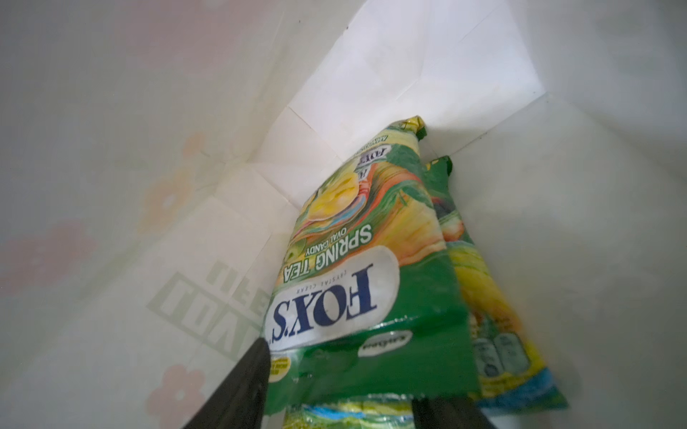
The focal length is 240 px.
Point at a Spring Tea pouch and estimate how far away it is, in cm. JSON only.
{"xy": [366, 329], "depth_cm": 10.3}
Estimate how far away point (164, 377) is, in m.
0.127
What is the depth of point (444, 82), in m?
0.156
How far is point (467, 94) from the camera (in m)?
0.157
